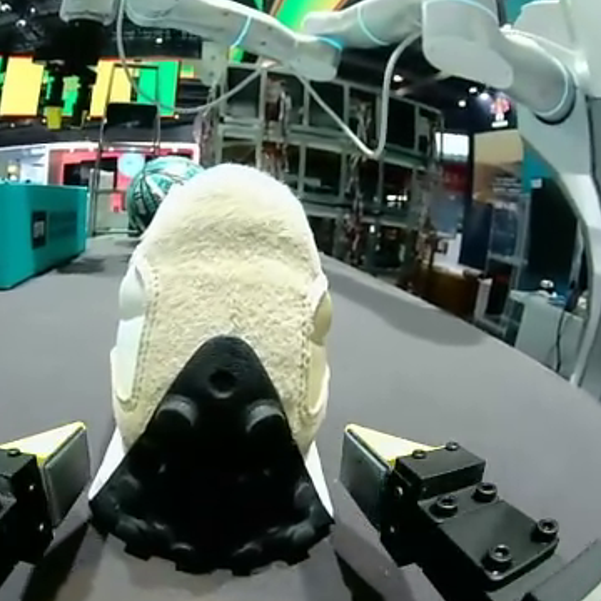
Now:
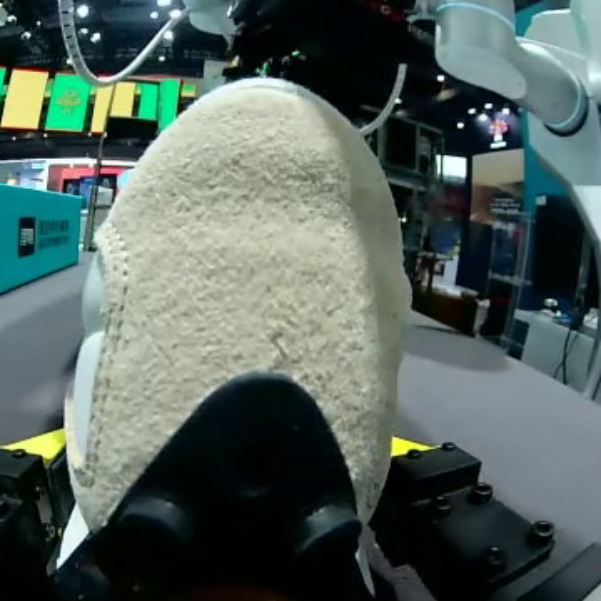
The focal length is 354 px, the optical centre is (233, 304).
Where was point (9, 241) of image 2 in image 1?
[23, 234]
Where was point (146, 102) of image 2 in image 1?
[144, 87]
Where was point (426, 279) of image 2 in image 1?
[428, 257]
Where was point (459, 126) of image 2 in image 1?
[461, 104]
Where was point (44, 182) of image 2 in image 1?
[45, 167]
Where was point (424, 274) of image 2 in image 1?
[426, 252]
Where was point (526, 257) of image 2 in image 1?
[525, 238]
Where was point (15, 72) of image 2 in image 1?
[12, 60]
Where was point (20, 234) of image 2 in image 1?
[33, 227]
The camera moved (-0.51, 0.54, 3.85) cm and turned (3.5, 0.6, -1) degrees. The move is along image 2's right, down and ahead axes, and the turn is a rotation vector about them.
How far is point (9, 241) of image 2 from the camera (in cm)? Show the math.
In image 1: (23, 234)
Lens distortion: too large to triangulate
Estimated depth: about 38.2 cm
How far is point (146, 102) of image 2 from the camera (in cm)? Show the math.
In image 1: (144, 87)
Lens distortion: too large to triangulate
Estimated depth: about 232.8 cm
